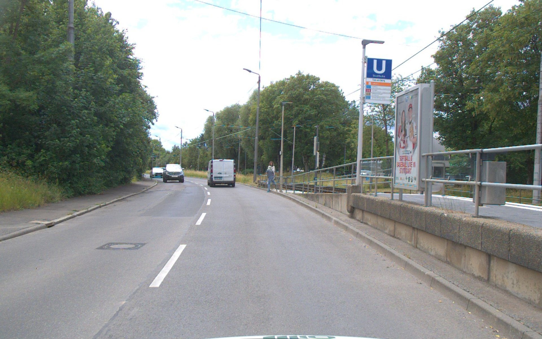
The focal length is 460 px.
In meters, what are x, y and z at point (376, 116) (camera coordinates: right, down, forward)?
(10.65, -5.04, 47.91)

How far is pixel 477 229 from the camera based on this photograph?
229 inches

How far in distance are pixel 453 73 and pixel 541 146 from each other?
1376 inches

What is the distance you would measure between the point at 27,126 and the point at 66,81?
2.18 m

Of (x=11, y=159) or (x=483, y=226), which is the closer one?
(x=483, y=226)

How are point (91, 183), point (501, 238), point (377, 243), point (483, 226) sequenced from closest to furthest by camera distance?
point (501, 238) < point (483, 226) < point (377, 243) < point (91, 183)

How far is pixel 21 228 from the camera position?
10432 mm

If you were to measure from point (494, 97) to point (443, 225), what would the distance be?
84.7 ft

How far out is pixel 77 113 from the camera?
705 inches

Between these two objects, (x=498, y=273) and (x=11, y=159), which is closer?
(x=498, y=273)

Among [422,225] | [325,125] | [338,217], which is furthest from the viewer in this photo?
[325,125]

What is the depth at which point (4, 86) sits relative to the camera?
16337 millimetres

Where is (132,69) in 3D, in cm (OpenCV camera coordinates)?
(-874, -569, 2797)

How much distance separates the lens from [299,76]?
70.3 m

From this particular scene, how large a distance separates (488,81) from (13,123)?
29.9 m

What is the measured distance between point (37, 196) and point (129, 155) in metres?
12.1

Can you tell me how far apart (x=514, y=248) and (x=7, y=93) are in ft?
54.1

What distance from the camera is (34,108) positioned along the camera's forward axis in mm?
16085

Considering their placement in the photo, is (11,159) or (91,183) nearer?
(11,159)

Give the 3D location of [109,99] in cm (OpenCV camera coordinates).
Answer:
(-752, -290, 2071)

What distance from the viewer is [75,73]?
19.0 metres

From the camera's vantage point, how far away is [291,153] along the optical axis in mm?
77520

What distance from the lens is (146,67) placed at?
28.8 meters
